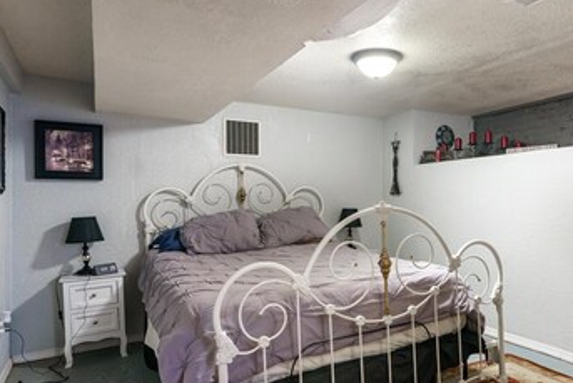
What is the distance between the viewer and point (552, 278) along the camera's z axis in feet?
9.54

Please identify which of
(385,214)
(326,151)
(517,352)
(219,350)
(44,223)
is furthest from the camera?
(326,151)

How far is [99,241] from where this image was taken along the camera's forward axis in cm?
372

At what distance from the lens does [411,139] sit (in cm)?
449

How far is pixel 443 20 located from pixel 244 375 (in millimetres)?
2046

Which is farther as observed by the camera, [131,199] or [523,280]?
[131,199]

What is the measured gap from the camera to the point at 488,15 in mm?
2072

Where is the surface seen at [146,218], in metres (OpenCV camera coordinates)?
(-1.15, 0.23, 3.90)

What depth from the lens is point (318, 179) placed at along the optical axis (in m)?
4.62

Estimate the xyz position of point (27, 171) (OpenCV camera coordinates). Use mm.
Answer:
(-1933, -157, 3670)

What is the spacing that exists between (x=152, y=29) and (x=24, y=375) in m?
2.70

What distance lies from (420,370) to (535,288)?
4.85 ft

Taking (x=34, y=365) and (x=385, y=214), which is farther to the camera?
(x=34, y=365)

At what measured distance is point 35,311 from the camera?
365 centimetres

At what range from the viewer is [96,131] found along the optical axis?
12.5ft

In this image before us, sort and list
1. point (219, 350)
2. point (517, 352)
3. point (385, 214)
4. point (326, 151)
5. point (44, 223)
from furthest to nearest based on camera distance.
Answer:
1. point (326, 151)
2. point (44, 223)
3. point (517, 352)
4. point (385, 214)
5. point (219, 350)

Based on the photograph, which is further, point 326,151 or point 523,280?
point 326,151

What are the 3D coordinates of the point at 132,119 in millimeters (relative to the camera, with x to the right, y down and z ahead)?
(-1273, -628, 3955)

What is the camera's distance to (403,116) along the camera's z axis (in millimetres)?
4589

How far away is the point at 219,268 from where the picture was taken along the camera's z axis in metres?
3.00

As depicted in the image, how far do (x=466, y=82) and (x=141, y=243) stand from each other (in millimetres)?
3126

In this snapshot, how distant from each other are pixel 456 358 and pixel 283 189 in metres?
2.53

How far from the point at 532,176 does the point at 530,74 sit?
0.81 meters
